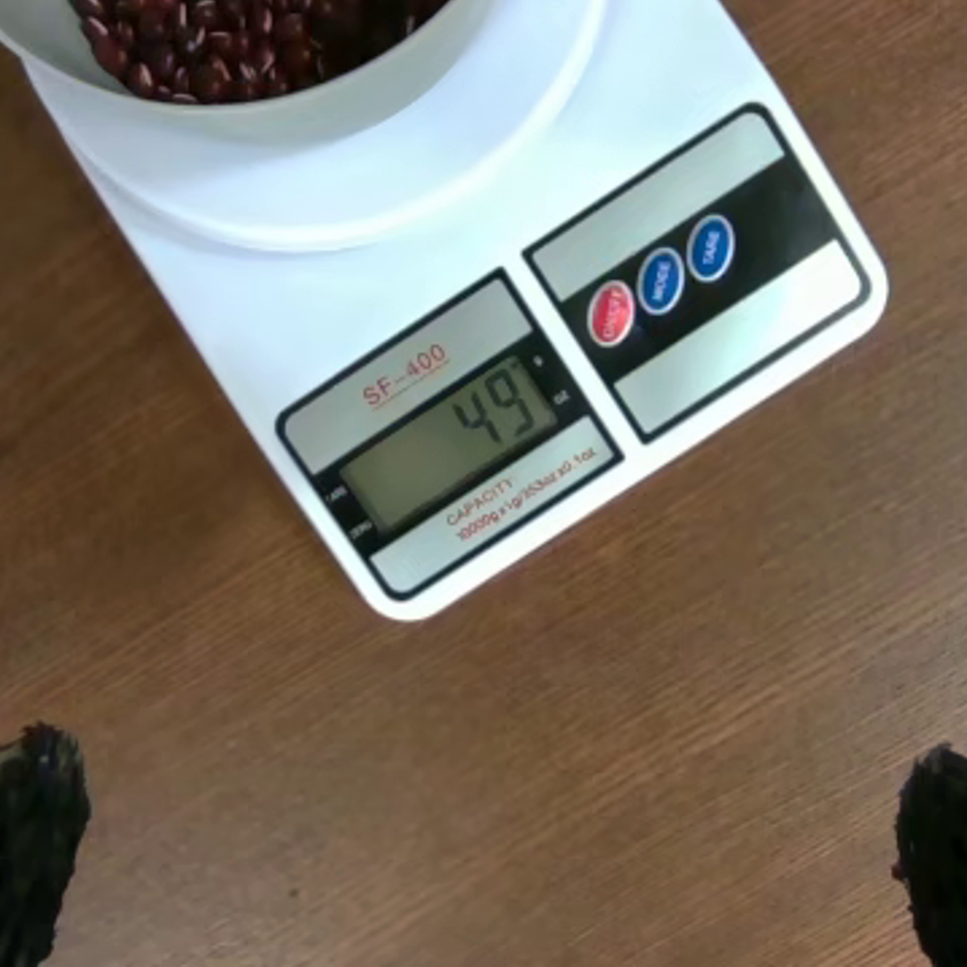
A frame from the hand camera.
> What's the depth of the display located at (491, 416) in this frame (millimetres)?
214 millimetres
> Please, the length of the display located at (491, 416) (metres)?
0.051 metres
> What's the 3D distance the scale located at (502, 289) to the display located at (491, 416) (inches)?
1.2 inches
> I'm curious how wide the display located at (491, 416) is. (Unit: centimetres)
2.0 centimetres
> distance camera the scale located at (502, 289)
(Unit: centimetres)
21.1 centimetres
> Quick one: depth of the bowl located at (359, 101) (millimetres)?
178 millimetres
